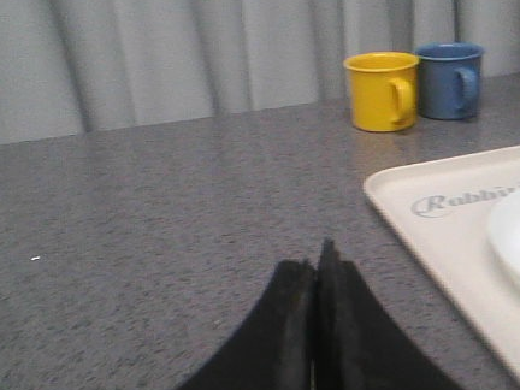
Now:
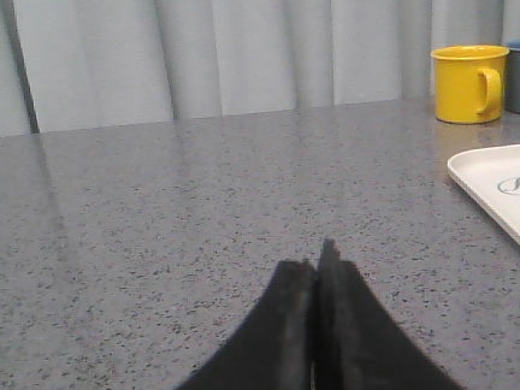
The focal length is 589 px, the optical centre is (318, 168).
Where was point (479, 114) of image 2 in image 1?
[394, 123]
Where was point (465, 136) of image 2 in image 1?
[381, 147]
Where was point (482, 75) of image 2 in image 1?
[394, 86]
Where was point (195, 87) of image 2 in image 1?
[106, 97]
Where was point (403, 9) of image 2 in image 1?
[317, 12]
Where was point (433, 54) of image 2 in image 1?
[347, 64]
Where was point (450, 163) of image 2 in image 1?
[368, 184]
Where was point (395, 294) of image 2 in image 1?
hidden
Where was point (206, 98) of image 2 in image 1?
[118, 108]
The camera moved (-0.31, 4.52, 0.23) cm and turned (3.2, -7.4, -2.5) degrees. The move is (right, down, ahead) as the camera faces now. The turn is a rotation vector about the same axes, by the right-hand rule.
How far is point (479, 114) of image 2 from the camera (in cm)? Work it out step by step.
Same point in image 1: (394, 123)
Lens distortion: small
Corrected for the turn = (394, 123) rotated by (-3.2, 7.4, 2.5) degrees = (474, 160)
Disparity in y = 160 - 114 = 46 px
Pixels from centre = 160 - 168 = -8 px
Depth = (focal length · move down - pixels from centre · move ahead) / disparity = (589 · 4.52 - (-8) · 0.23) / 46 = (2662.28 - (-1.84)) / 46 = 2664.12 / 46 = 57.9 cm
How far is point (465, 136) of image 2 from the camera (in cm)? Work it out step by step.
Same point in image 1: (381, 147)
Lens distortion: small
Corrected for the turn = (381, 147) rotated by (-3.2, 7.4, 2.5) degrees = (460, 184)
Disparity in y = 184 - 136 = 48 px
Pixels from centre = 184 - 168 = 16 px
Depth = (focal length · move down - pixels from centre · move ahead) / disparity = (589 · 4.52 - 16 · 0.23) / 48 = (2662.28 - 3.68) / 48 = 2658.6 / 48 = 55.4 cm
